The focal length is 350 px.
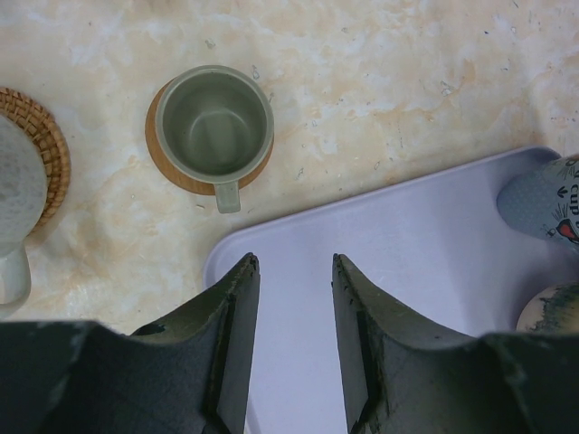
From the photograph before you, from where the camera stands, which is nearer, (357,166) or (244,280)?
(244,280)

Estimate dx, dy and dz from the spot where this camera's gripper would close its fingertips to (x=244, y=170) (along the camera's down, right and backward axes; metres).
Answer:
(-0.046, -0.029, -0.054)

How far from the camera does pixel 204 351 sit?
0.202 ft

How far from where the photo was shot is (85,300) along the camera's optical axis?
24.4cm

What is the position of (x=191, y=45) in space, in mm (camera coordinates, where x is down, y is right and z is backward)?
(-125, -75, -255)

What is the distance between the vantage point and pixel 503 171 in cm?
29.0

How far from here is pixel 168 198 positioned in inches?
9.94

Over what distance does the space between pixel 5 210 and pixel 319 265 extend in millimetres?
193

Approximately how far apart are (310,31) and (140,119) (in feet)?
0.470

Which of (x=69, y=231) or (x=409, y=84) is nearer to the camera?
(x=69, y=231)

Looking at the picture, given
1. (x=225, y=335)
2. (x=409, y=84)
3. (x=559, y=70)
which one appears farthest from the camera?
(x=559, y=70)

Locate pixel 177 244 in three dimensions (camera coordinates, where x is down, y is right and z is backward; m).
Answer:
(0.019, -0.084, -0.254)

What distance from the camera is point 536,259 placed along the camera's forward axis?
0.295 m

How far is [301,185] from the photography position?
0.877 feet

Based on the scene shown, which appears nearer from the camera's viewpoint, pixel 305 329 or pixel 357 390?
pixel 357 390

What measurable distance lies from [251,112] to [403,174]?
0.129 m

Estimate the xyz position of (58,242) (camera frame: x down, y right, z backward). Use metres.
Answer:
(0.017, -0.163, -0.241)

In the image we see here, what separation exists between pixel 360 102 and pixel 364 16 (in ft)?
0.224

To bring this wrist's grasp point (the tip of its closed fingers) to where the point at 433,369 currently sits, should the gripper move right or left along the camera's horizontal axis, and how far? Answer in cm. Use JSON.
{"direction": "right", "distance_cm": 1.7}

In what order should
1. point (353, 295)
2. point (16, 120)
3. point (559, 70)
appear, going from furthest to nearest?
point (559, 70)
point (16, 120)
point (353, 295)

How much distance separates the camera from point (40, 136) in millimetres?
233

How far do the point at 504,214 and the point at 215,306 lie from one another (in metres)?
0.275

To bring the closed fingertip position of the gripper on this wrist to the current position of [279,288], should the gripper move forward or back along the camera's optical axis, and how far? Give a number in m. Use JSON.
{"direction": "forward", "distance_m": 0.113}

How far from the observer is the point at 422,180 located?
0.274 meters

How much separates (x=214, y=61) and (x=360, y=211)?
0.155 meters

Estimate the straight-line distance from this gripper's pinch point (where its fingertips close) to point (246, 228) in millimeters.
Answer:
118

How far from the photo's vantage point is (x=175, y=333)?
0.070m
